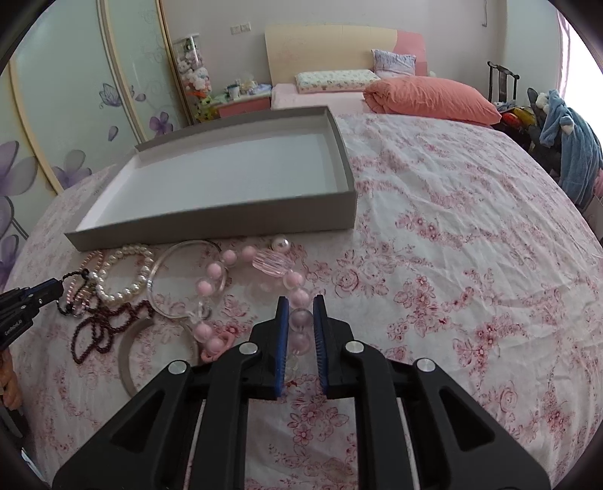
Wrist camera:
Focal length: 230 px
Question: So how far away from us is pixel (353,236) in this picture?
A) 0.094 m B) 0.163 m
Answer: B

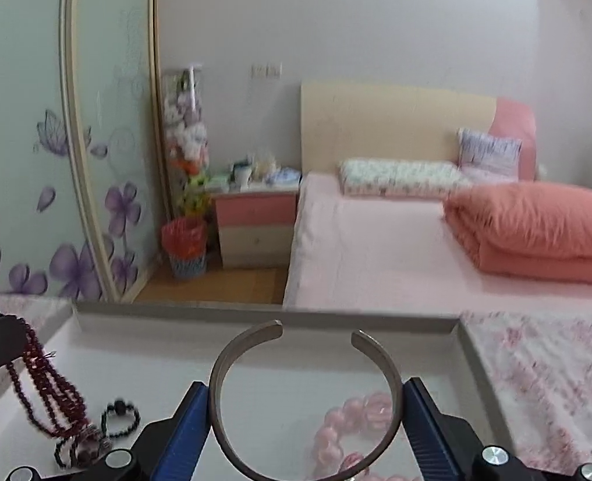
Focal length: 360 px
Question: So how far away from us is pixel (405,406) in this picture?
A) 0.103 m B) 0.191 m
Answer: A

